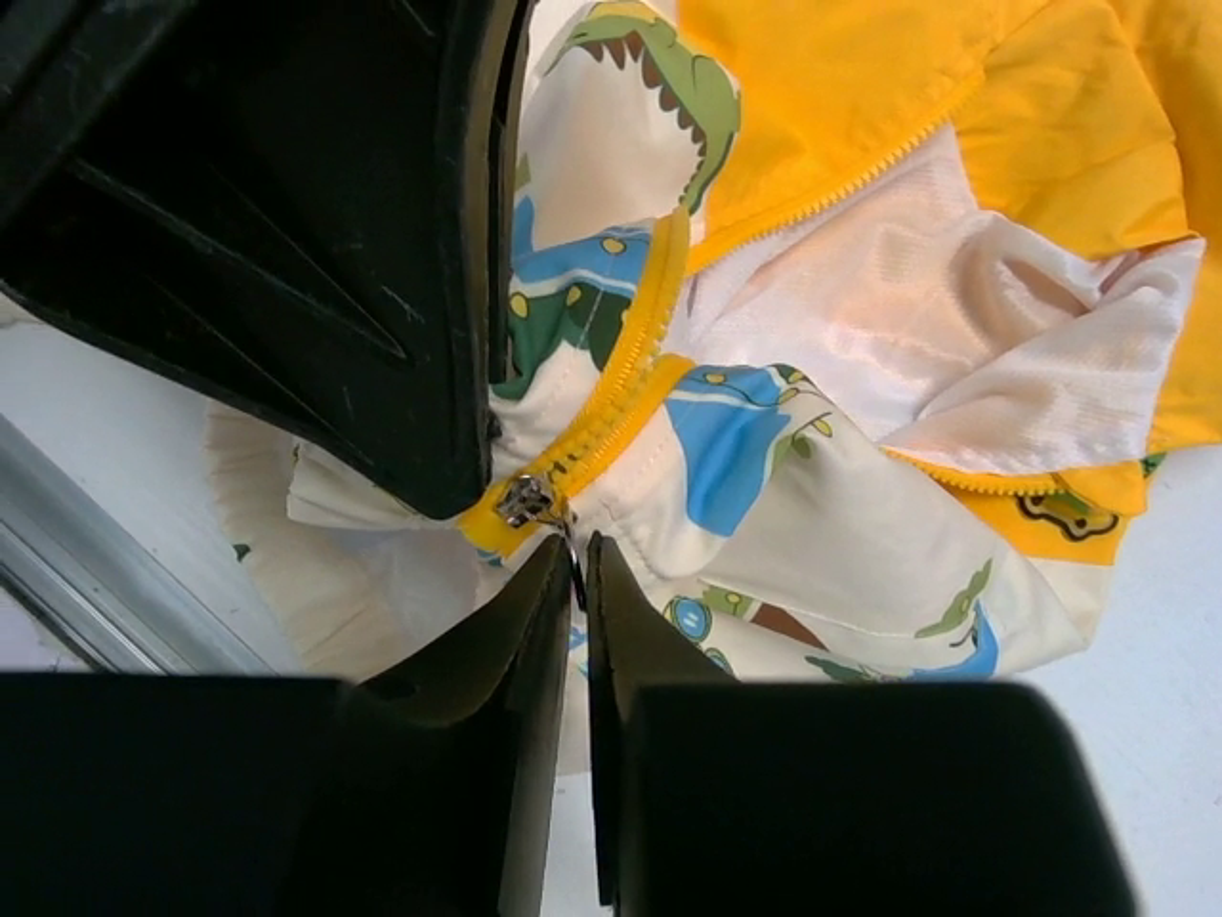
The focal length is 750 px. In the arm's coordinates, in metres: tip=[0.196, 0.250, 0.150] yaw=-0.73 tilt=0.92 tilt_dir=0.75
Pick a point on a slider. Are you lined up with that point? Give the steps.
Slider: at (526, 501)
Going straight down, the gripper lands at: (580, 553)
Gap right in the picture ≈ -0.011 m
Gap up in the picture ≈ 0.011 m
Picture right, in the arm's axes = (cos(yaw), sin(yaw)) = (cos(-0.73), sin(-0.73)) = (0.745, -0.667)
Picture up, in the arm's axes = (-sin(yaw), cos(yaw)) = (0.667, 0.745)
Move = gap right × picture right + gap up × picture up = -0.011 × (0.745, -0.667) + 0.011 × (0.667, 0.745) = (-0.001, 0.016) m
New position = tip + move = (0.196, 0.250) + (-0.001, 0.016) = (0.195, 0.266) m
Length of the move = √((-0.001)² + 0.016²) = 0.016 m
Lined up (within 0.02 m)? 0.016 < 0.02, so yes
